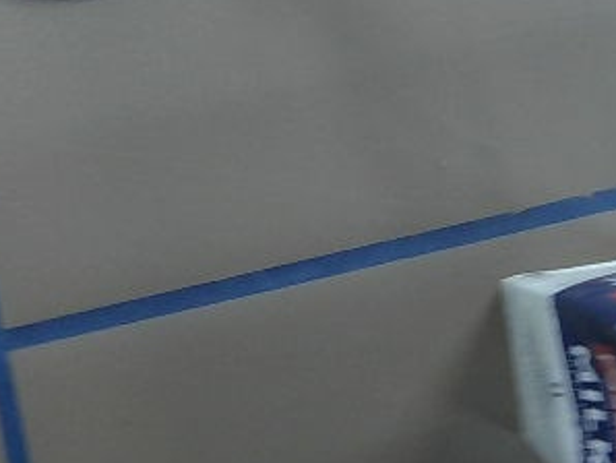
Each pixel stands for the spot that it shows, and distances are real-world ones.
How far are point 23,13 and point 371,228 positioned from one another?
7.11 inches

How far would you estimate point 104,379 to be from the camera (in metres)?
0.43

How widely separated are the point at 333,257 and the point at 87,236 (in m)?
0.11

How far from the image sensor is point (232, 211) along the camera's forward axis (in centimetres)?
42.9

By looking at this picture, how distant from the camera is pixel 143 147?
1.413 feet

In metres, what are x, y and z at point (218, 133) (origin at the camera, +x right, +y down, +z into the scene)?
(-0.040, -0.044, 0.429)

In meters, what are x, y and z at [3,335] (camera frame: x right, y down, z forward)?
(-0.131, 0.044, 0.435)

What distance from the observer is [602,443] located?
0.944 feet

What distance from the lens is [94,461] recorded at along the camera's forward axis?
1.422 ft

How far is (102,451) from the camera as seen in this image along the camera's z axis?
0.43 m

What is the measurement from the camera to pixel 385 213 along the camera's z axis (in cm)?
42.5

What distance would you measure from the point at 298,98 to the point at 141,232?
0.09 metres

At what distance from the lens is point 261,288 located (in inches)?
16.88

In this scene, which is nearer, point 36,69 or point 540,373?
point 540,373

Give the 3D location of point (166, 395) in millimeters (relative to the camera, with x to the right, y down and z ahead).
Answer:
(-61, 71, 431)

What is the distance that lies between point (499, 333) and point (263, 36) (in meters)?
0.17

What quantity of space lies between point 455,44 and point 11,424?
25.5 centimetres

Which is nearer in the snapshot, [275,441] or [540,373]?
[540,373]

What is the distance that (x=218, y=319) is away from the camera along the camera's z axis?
0.43 metres

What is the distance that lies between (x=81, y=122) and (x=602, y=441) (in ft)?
0.86
